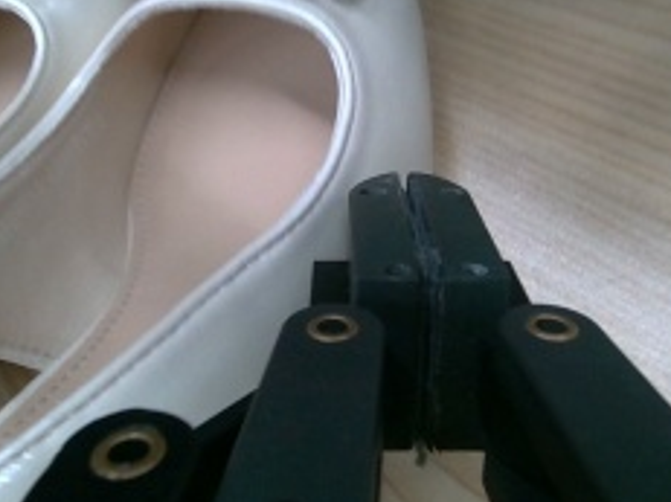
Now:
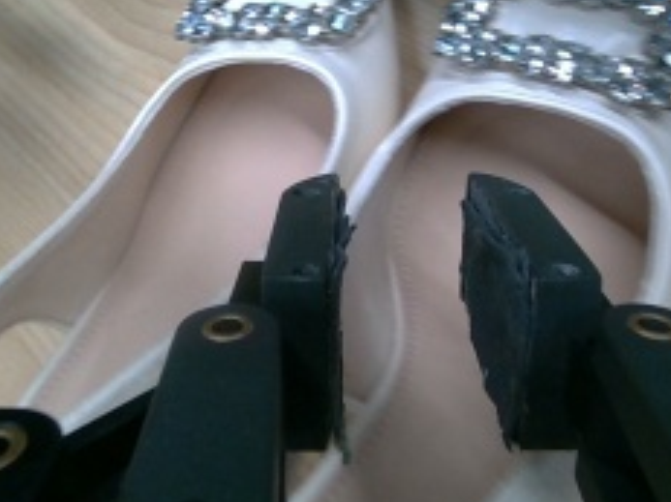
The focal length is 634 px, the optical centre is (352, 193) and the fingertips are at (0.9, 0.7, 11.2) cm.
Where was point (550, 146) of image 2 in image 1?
[275, 60]
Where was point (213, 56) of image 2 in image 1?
out of view
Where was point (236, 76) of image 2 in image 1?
out of view
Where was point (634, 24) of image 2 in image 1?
out of view
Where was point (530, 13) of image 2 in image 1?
out of view
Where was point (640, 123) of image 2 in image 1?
[327, 7]
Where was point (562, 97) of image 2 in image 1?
out of view
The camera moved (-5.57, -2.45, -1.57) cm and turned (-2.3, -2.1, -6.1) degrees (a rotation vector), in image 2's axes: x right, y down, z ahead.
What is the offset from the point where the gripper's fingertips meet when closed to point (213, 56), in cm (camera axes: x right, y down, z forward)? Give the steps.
Match in image 1: out of view, so can't triangulate
Estimated depth ≈ 16.6 cm
Right of the camera = (x - centre x) × depth / focal length = (213 - 352) × 16.6 / 634 = -3.6 cm
Down from the camera = (y - centre y) × depth / focal length = (56 - 193) × 16.6 / 634 = -3.6 cm
Offset = (right, down, depth) - fingertips = (-3.6, -3.6, 16.6) - (0.9, 0.7, 11.2) = (-4.5, -4.3, 5.4) cm
Between the fingers? no
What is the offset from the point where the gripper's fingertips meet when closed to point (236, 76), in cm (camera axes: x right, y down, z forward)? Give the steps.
Match in image 1: out of view, so can't triangulate
Estimated depth ≈ 20.6 cm
Right of the camera = (x - centre x) × depth / focal length = (236 - 352) × 20.6 / 634 = -3.8 cm
Down from the camera = (y - centre y) × depth / focal length = (76 - 193) × 20.6 / 634 = -3.8 cm
Offset = (right, down, depth) - fingertips = (-3.8, -3.8, 20.6) - (0.9, 0.7, 11.2) = (-4.7, -4.5, 9.4) cm
Between the fingers? no
